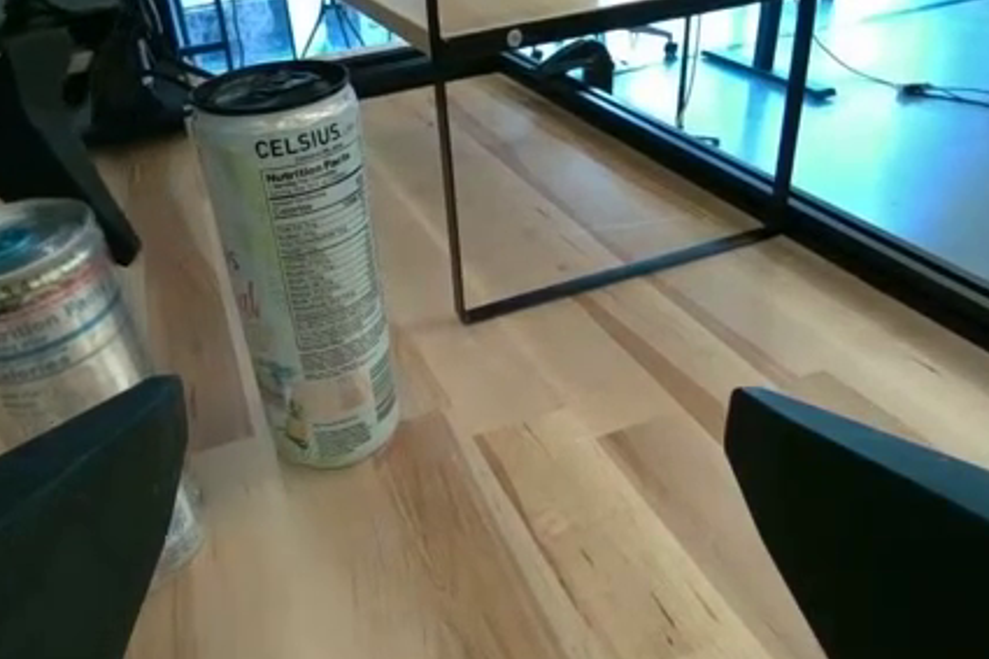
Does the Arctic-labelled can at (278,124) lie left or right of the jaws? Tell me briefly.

Looks like left.

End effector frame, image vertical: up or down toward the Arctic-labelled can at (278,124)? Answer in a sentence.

Go up to aim at the Arctic-labelled can at (278,124).

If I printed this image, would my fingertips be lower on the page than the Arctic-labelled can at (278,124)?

Yes.

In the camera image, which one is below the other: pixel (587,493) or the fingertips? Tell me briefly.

In the camera image, pixel (587,493) is below the fingertips.

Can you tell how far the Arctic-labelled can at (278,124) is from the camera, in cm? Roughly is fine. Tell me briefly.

Maybe 24 cm.

